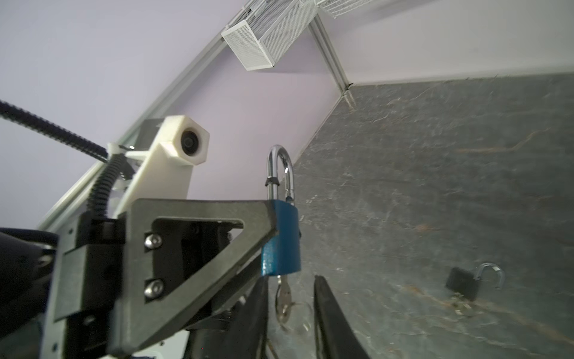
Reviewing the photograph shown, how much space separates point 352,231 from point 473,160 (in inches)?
10.12

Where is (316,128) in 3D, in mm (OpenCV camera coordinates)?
(97, -153, 740)

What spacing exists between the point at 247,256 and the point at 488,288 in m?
0.362

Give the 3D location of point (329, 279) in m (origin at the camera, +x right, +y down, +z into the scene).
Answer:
(0.079, 0.203, 0.408)

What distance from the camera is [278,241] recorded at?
0.329 feet

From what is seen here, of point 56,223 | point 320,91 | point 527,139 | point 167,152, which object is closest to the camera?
point 167,152

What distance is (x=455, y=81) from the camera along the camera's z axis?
1.619 ft

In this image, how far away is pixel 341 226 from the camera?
0.457 meters

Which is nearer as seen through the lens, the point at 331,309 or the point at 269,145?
the point at 331,309

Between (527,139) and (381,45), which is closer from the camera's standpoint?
(527,139)

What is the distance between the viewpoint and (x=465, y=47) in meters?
0.464

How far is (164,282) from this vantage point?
9.9cm

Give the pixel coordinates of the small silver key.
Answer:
(284, 295)

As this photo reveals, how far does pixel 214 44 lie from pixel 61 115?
1.141ft

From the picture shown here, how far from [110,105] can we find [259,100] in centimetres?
35.8

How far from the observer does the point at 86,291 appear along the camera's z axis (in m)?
0.089

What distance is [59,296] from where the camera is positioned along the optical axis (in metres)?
0.089

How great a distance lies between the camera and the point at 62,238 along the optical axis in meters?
0.100
